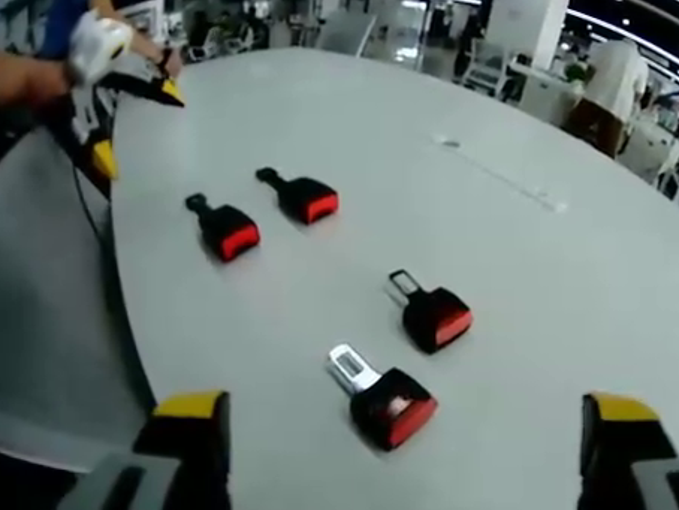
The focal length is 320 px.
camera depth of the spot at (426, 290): 306 mm.
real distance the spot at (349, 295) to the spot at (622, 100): 2514 mm.
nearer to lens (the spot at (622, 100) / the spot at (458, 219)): The spot at (458, 219).
